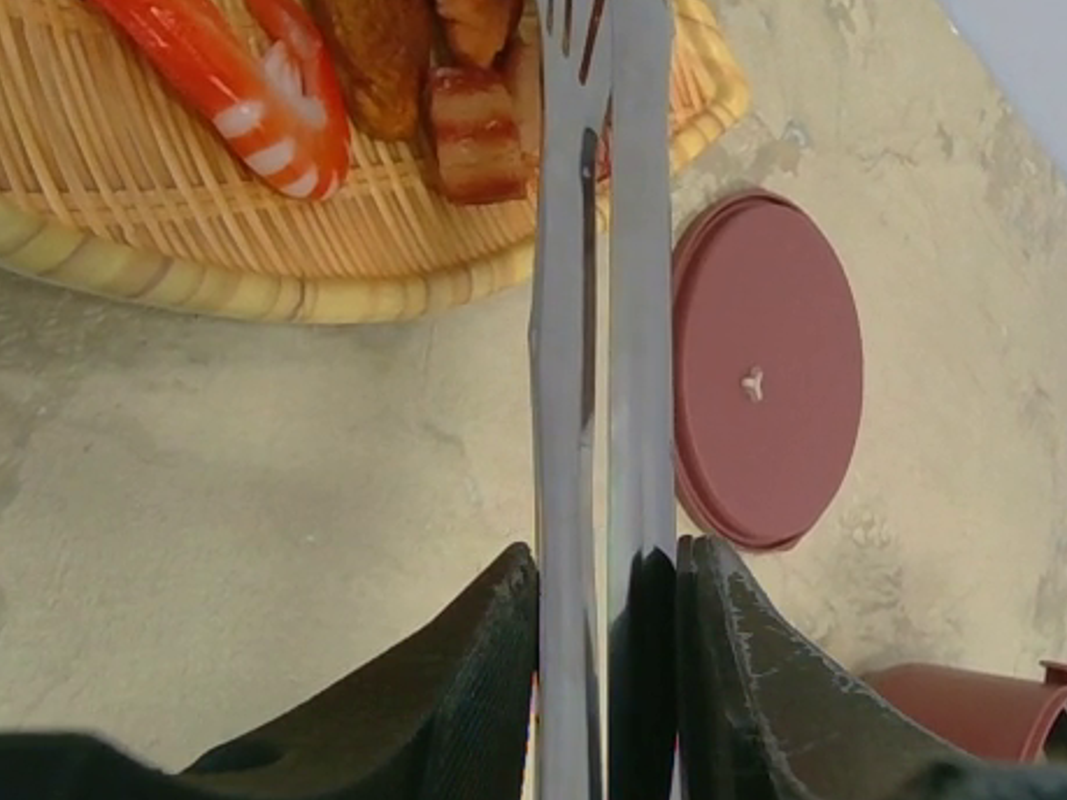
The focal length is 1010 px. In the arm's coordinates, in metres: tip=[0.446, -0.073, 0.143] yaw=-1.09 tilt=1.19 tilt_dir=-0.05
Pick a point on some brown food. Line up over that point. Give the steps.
Brown food: at (375, 19)
Going straight down, the gripper lands at: (193, 519)
Gap right in the picture ≈ 0.024 m
Gap up in the picture ≈ 0.120 m
Picture right, in the arm's axes = (cos(yaw), sin(yaw)) = (cos(-1.09), sin(-1.09)) = (0.462, -0.887)
Picture up, in the arm's axes = (-sin(yaw), cos(yaw)) = (0.887, 0.462)
Move = gap right · picture right + gap up · picture up = 0.024 · (0.462, -0.887) + 0.120 · (0.887, 0.462) = (0.118, 0.034) m
Target = tip + move = (0.446, -0.073) + (0.118, 0.034) = (0.564, -0.039) m
Length of the move = √(0.118² + 0.034²) = 0.123 m
Lined up before the move (within 0.02 m)? 0.123 ≥ 0.02, so no
